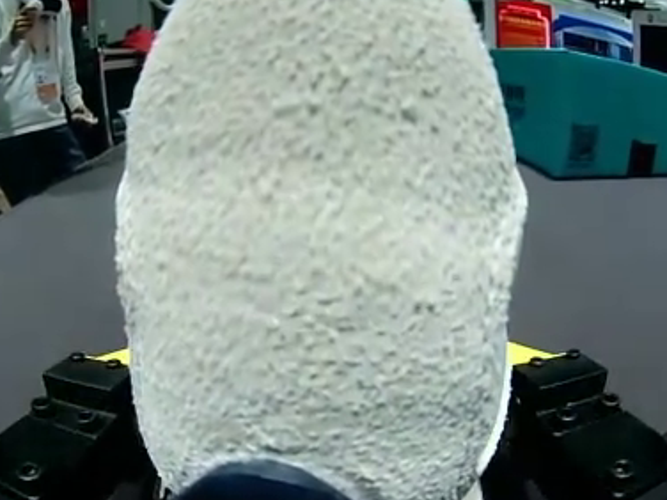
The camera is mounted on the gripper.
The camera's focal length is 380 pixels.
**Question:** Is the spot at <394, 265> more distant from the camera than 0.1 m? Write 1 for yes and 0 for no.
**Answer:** 0

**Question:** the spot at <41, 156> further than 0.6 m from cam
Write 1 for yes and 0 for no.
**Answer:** 1

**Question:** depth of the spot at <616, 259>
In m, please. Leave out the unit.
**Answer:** 0.203

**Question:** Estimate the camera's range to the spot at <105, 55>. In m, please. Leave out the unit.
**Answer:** 1.588

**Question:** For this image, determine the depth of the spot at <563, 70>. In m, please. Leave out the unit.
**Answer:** 0.301

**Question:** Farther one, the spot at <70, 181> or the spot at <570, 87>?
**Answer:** spot at <70, 181>

